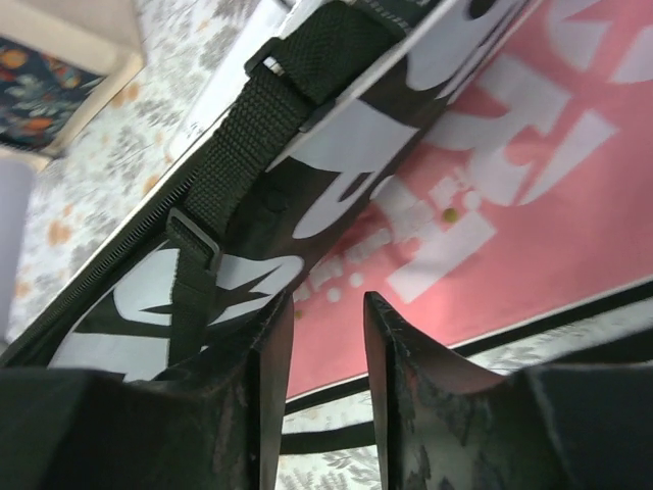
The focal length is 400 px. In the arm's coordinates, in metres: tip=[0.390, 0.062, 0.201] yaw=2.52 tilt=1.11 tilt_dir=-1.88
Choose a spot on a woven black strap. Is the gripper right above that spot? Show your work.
Woven black strap: at (332, 48)
Where the gripper would land: (445, 304)
Gap right in the image ≈ 0.029 m, ignoring height (the point only appears left of the landing spot because of the viewpoint)
Gap up in the image ≈ 0.070 m
Image right, in the arm's axes = (cos(yaw), sin(yaw)) = (cos(2.52), sin(2.52)) = (-0.813, 0.582)
Image up, in the arm's axes = (-sin(yaw), cos(yaw)) = (-0.582, -0.813)
Move = gap right * image right + gap up * image up = 0.029 * (-0.813, 0.582) + 0.070 * (-0.582, -0.813) = (-0.064, -0.040) m
Goal = tip + move = (0.390, 0.062) + (-0.064, -0.040) = (0.326, 0.022) m
Length of the move = sqrt((-0.064)^2 + (-0.040)^2) = 0.075 m
Lined up (within 0.02 m)? 0.075 >= 0.02, so no
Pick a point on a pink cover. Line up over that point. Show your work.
Pink cover: at (515, 218)
Where the gripper would land: (445, 304)
Gap right in the image ≈ 0.051 m
Gap up in the image ≈ 0.055 m
Image right, in the arm's axes = (cos(yaw), sin(yaw)) = (cos(2.52), sin(2.52)) = (-0.813, 0.582)
Image up, in the arm's axes = (-sin(yaw), cos(yaw)) = (-0.582, -0.813)
Move = gap right * image right + gap up * image up = 0.051 * (-0.813, 0.582) + 0.055 * (-0.582, -0.813) = (-0.073, -0.015) m
Goal = tip + move = (0.390, 0.062) + (-0.073, -0.015) = (0.317, 0.047) m
Length of the move = sqrt((-0.073)^2 + (-0.015)^2) = 0.075 m
Lined up before moving (within 0.02 m)? 0.075 >= 0.02, so no
